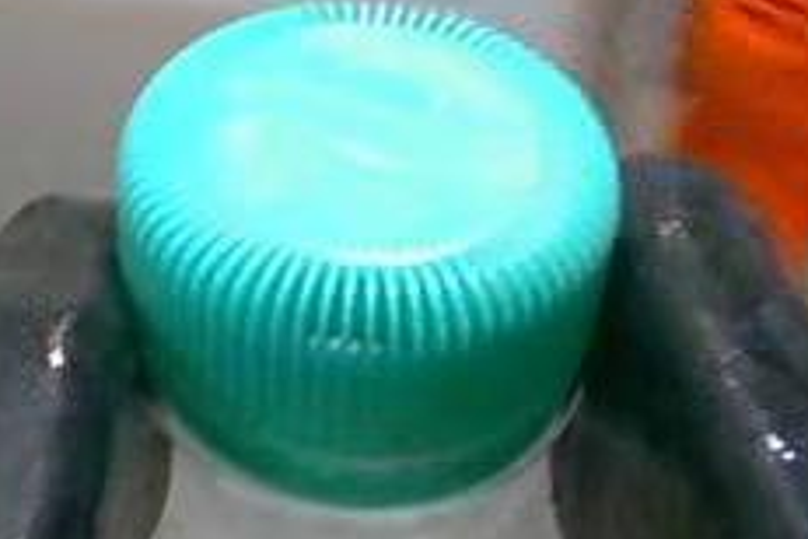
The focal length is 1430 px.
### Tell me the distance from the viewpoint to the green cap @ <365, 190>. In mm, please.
80 millimetres.

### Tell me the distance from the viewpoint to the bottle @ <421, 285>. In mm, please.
77 millimetres.

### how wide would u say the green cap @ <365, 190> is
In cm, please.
3 centimetres.

